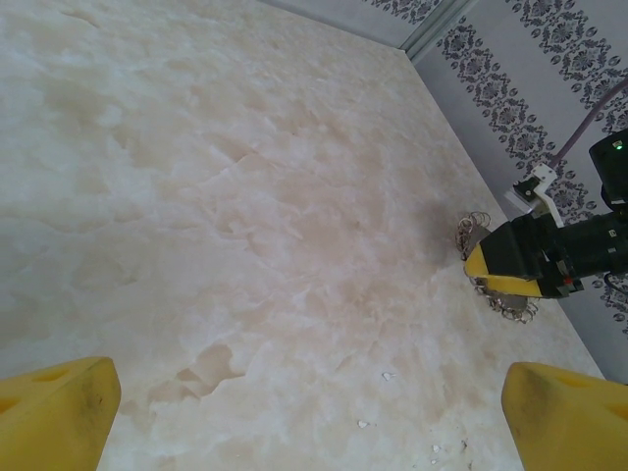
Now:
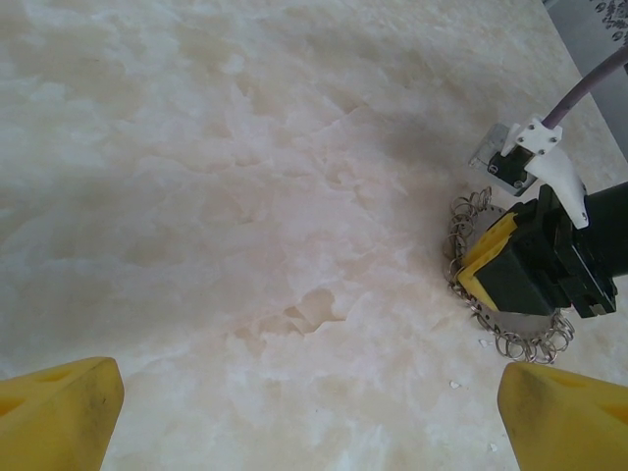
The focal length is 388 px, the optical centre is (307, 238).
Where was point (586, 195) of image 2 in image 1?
moved
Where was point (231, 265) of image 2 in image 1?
[111, 332]
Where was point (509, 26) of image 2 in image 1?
[384, 79]
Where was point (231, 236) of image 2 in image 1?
[110, 300]
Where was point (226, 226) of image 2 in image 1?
[104, 289]
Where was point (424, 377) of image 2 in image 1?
[332, 421]
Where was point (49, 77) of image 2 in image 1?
out of view
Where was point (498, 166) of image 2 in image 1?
moved
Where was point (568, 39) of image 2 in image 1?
[434, 90]
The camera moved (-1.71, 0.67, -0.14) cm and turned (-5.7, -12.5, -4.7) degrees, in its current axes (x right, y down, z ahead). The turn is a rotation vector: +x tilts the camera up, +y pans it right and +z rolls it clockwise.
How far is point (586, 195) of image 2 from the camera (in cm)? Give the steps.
In image 1: it moved, so can't triangulate
Depth ~ 25.8 cm
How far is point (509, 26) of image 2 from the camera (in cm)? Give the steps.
In image 1: (384, 79)
Lens distortion: small
Without the rotation = (384, 79) rotated by (5.7, 12.5, 4.7) degrees = (501, 29)
Parallax in x = 501 - 509 = -8 px, too small to triangulate
Depth ~ 56.1 cm
